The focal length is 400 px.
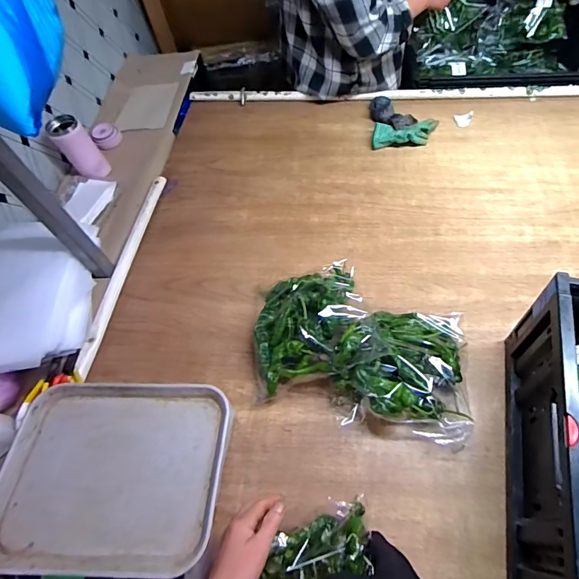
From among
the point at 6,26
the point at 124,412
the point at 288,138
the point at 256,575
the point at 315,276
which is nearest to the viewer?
the point at 6,26

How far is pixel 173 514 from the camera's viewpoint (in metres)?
0.541

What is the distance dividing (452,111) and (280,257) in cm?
61.5

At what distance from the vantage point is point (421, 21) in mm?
1073

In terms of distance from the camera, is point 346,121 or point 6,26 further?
point 346,121

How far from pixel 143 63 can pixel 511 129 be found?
1.169 m

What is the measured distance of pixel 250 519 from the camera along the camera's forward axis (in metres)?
0.534

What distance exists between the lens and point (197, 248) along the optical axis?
0.880 metres

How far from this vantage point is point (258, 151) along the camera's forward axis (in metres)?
1.014

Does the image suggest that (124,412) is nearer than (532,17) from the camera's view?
Yes

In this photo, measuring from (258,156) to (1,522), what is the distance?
0.809 meters

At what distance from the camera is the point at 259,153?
100.6cm

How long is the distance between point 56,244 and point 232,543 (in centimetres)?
58.7

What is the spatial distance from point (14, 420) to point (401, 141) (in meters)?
0.937

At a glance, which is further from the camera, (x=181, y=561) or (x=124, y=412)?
(x=124, y=412)

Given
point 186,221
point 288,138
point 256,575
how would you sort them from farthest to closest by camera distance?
point 288,138 → point 186,221 → point 256,575

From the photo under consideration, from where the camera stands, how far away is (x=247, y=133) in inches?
41.76

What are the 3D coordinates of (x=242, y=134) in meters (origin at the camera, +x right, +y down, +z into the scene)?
(-0.123, -0.420, 1.058)

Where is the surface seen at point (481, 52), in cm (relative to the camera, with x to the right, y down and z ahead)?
(60.8, -75.5, 114.4)

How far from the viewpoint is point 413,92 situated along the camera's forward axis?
101.8 cm

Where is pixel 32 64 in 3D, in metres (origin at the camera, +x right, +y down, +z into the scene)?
(-0.238, -0.213, 0.387)

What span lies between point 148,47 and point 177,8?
0.170 metres

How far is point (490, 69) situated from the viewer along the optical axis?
116.0 cm
